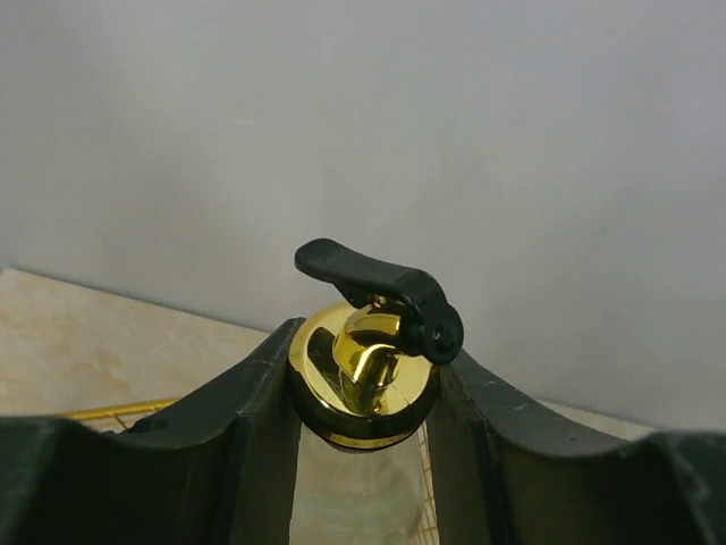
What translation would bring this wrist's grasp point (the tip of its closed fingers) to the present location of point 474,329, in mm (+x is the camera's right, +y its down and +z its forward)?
(87, 25, 229)

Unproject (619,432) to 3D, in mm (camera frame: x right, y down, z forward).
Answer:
(233, 144, 441)

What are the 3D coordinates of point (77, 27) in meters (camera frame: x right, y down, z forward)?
(-0.134, -0.115, 0.227)

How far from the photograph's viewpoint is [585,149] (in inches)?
8.90

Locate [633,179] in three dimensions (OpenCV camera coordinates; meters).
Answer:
(0.130, -0.045, 0.235)

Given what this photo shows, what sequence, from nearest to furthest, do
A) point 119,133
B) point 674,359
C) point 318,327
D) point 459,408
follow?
point 459,408
point 318,327
point 119,133
point 674,359

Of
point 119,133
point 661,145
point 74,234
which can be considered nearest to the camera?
point 661,145

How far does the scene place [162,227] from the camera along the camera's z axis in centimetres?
35.1

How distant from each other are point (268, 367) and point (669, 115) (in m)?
0.198

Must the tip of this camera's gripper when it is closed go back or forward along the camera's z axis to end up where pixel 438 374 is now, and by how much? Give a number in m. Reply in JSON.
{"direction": "back", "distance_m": 0.039}

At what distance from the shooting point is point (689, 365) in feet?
1.165

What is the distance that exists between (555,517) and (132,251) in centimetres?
39.5

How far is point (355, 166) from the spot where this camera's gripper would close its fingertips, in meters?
0.138

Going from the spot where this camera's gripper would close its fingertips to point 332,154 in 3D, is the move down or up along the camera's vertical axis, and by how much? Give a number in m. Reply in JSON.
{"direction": "up", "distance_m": 0.082}

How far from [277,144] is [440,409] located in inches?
7.65

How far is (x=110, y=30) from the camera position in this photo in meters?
0.225

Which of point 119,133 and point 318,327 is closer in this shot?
point 318,327

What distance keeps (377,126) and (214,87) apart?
0.082 meters

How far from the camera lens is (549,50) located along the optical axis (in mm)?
193

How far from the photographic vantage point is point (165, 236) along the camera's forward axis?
36.0 centimetres

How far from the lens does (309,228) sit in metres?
0.318

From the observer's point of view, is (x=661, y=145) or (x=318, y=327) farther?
(x=661, y=145)

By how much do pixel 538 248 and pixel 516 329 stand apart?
0.097 meters

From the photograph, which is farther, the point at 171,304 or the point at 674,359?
the point at 171,304

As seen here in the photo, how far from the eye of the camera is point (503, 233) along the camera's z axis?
0.931 ft

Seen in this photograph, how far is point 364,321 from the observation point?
4.09 inches

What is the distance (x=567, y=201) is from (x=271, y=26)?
16.7 cm
